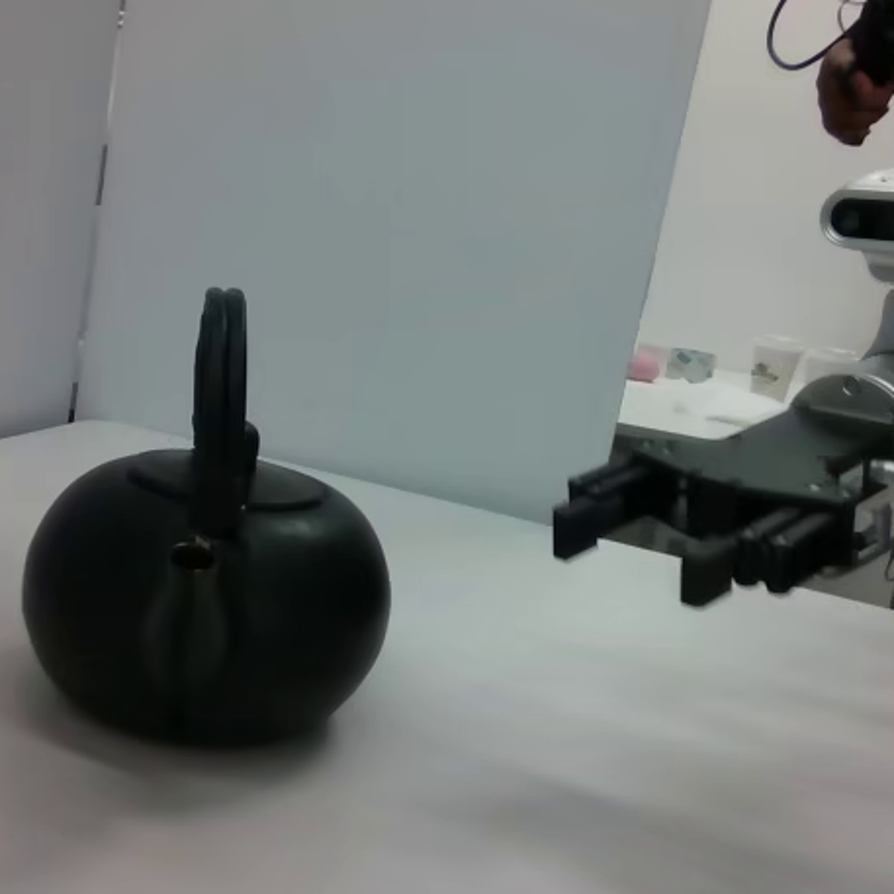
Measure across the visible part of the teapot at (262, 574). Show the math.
Physical size ≈ 12.0 cm
Endpoints: (107, 462), (376, 657)
Apparent size = √((376 - 107)² + (657 - 462)²) = 332 px
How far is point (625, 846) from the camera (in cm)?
39.9
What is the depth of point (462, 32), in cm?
78.9
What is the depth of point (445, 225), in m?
0.81
